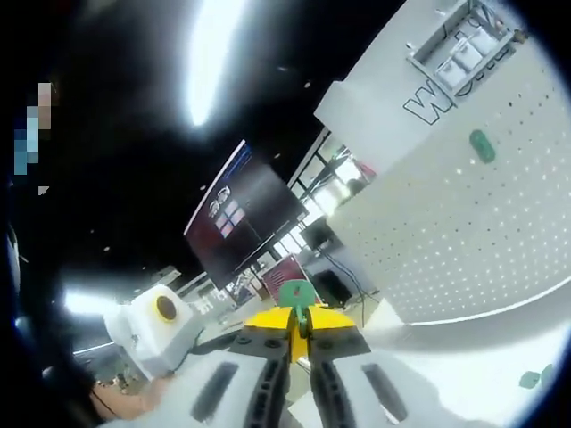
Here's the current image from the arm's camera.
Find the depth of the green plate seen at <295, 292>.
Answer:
I'd estimate 128 millimeters.
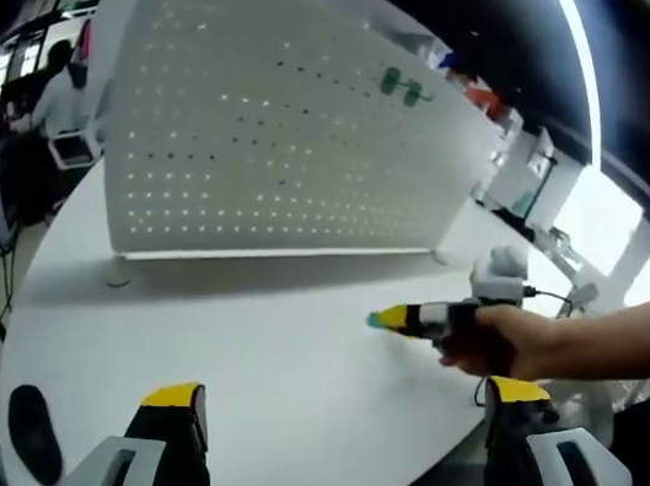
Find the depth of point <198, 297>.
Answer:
I'd estimate 303 millimeters.
